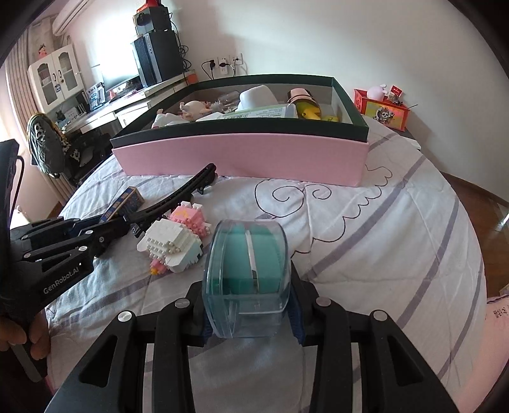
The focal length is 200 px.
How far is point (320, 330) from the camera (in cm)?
6.4
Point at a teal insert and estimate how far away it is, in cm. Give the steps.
Position in the image: (248, 279)
Edge pixels: (202, 279), (290, 278)
Size in the image = √((290 - 202)² + (279 - 278)²) = 88 px
Physical size ≈ 3.9 cm
Depth = focal length · physical size / size in the image = 200 · 3.9 / 88 = 8.9 cm
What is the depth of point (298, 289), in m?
0.09
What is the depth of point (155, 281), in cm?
12.3
